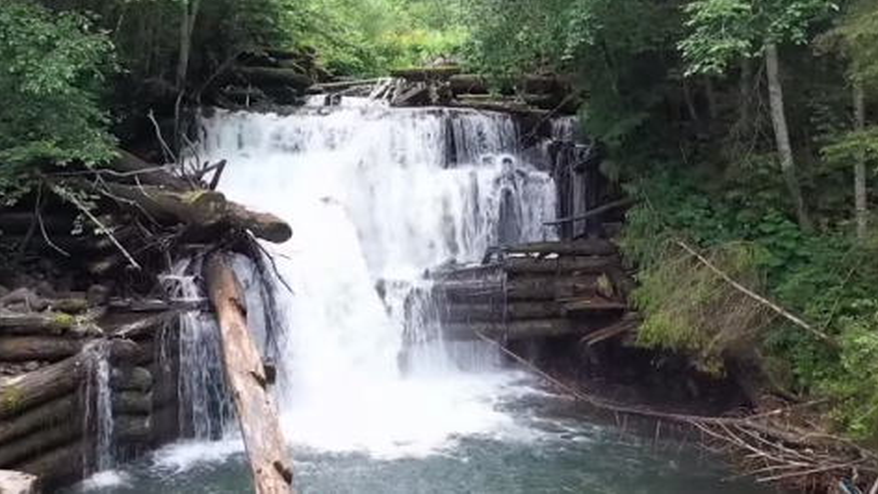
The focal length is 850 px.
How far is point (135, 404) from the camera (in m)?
8.242
